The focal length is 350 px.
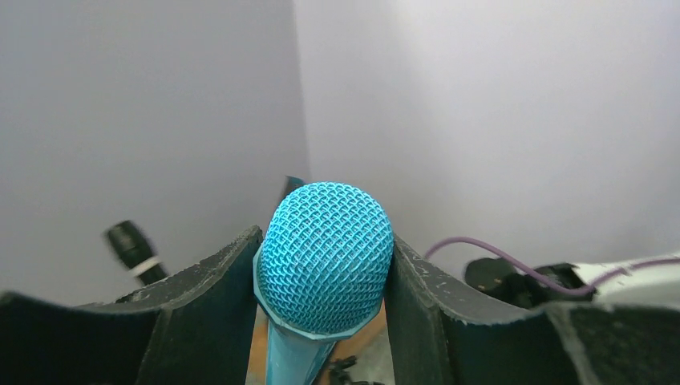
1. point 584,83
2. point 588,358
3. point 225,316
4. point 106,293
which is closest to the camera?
point 588,358

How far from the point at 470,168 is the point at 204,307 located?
81.2 centimetres

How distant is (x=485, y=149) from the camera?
77.1cm

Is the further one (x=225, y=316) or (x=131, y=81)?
(x=131, y=81)

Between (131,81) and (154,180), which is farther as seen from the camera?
(154,180)

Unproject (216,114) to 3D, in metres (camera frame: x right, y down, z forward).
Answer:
(-0.280, -0.183, 0.786)

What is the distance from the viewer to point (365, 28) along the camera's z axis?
805 mm

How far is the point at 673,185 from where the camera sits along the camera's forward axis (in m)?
0.610

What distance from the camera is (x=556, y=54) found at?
2.045ft

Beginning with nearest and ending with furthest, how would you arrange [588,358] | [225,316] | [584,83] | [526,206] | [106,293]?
[588,358] < [225,316] < [584,83] < [106,293] < [526,206]

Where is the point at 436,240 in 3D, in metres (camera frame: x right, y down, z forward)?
(0.270, 0.126, 0.959)

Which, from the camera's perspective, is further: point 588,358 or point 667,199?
point 667,199

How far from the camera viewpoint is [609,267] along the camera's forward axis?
48.3 cm

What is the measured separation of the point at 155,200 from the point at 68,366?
76.2cm

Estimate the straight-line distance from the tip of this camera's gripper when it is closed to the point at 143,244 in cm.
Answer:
40.8

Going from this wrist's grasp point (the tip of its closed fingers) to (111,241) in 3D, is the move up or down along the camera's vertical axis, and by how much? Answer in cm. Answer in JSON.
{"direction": "down", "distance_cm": 4.4}

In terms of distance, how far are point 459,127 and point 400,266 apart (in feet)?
2.426

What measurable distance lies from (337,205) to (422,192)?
0.830 metres

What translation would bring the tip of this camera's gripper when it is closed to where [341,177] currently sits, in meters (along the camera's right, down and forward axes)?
(0.012, -0.070, 0.912)

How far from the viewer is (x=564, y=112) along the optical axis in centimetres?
65.5

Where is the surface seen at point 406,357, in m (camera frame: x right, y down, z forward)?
(0.019, 0.047, 0.099)

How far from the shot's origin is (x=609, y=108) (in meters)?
0.614

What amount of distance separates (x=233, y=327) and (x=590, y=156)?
772 millimetres

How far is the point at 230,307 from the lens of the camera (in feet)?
0.310

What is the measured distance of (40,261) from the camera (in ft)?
1.883

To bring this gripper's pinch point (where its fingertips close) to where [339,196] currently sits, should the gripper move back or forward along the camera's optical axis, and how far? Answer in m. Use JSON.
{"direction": "back", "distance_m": 0.031}

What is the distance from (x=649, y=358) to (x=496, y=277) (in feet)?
1.537
